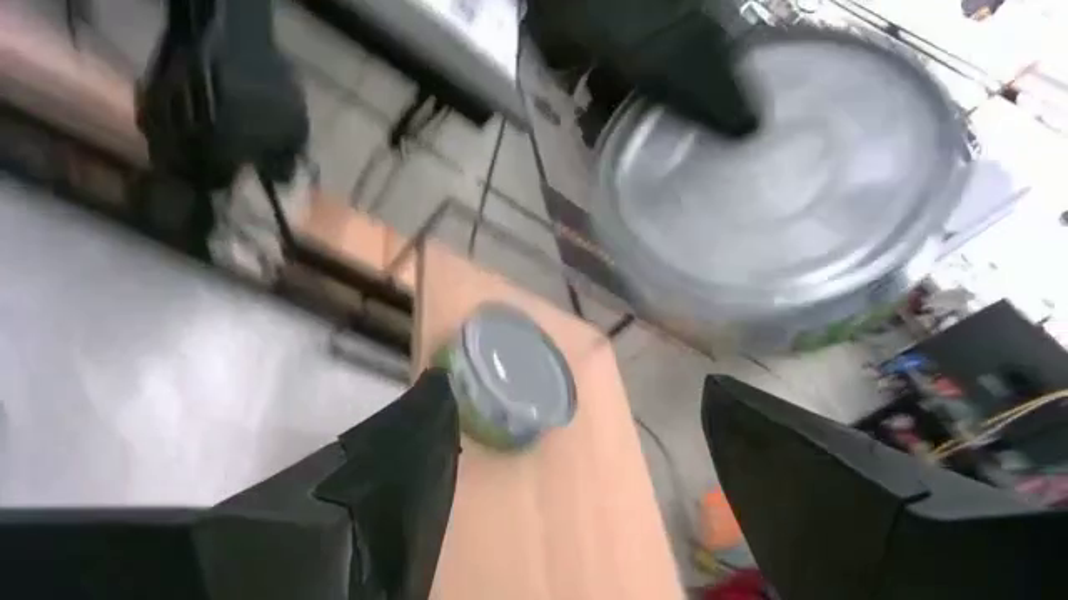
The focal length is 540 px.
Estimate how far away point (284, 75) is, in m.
0.37
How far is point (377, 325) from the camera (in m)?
0.51
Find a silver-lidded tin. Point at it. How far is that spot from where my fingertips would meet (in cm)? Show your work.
Where the fingertips would meet: at (593, 393), depth: about 10.9 cm
Silver-lidded tin: at (508, 375), depth: about 28.1 cm
Forward = object depth - fingertip depth = 28.1 - 10.9 = 17.2 cm
Right of the fingertips: about -2.8 cm
Down from the fingertips: about 2.0 cm
Straight-line distance = sqrt(forward^2 + right^2 + down^2) = sqrt(17.2^2 + (-2.8)^2 + 2.0^2) = 17.5 cm
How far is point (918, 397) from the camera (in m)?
2.50
